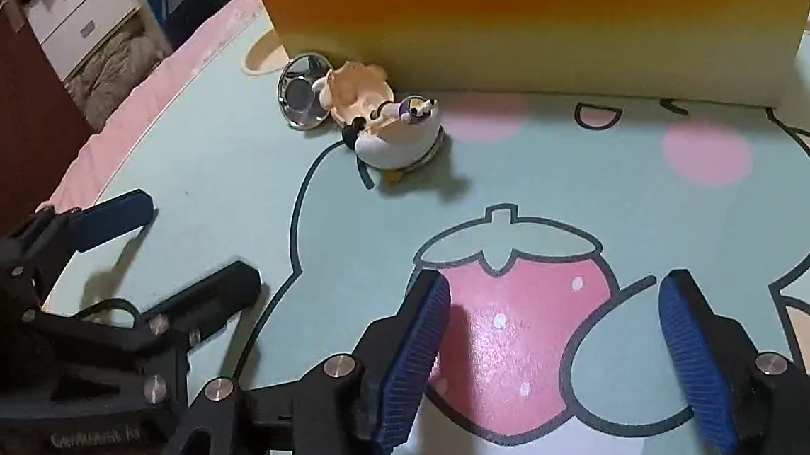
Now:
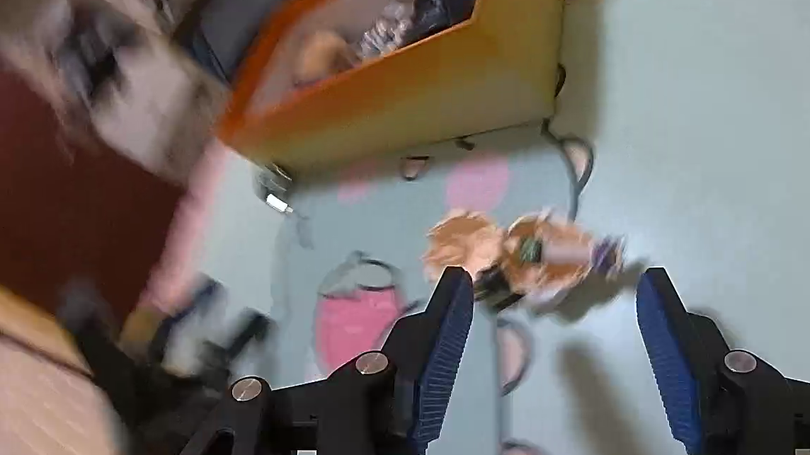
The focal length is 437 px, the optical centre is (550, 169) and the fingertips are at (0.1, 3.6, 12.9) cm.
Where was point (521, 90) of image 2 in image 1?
[786, 62]
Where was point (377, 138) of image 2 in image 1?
[542, 68]
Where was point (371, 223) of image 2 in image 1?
[530, 172]
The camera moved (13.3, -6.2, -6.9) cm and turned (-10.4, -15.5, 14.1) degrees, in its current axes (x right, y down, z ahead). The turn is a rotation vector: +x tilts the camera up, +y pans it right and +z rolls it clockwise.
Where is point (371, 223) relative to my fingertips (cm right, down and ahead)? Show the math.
Match in image 1: (530, 172)
Lens distortion: small
Without the rotation = (530, 172) rotated by (10.4, 15.5, -14.1) degrees = (641, 81)
Shift in x = 641 - 371 = 270 px
Pixels from centre = 641 - 550 = 91 px
Depth = (focal length · move right - pixels from centre · move ahead) / shift = (437 · 13.3 - 91 · (-6.9)) / 270 = (5812.1 - (-627.9)) / 270 = 6440 / 270 = 23.9 cm
Right of the camera ≈ -10.5 cm
Down from the camera ≈ 3.2 cm
From the fingertips = (right, down, depth) - fingertips = (-10.5, 3.2, 23.9) - (0.1, 3.6, 12.9) = (-10.6, -0.4, 11.0) cm
Would the fingertips close on that exact spot? no
